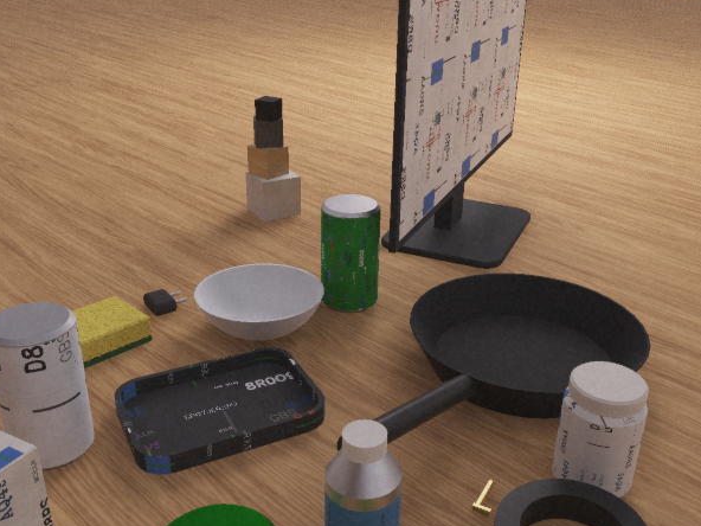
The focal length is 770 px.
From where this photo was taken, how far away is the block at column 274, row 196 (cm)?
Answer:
Approx. 111.6 centimetres.
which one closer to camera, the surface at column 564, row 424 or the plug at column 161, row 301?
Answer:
The surface at column 564, row 424.
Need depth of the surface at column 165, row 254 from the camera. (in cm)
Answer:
Approx. 101.7 centimetres.
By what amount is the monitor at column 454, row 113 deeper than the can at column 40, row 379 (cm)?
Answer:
Approx. 35.2 centimetres.
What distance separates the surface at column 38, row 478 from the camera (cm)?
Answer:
Approx. 41.9 centimetres.
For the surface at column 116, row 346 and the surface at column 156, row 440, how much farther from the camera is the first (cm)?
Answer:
Approx. 12.3 centimetres.
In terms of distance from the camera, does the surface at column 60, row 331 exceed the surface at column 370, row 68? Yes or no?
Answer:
No.
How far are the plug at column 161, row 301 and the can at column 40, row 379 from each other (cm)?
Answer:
Approx. 27.1 centimetres.
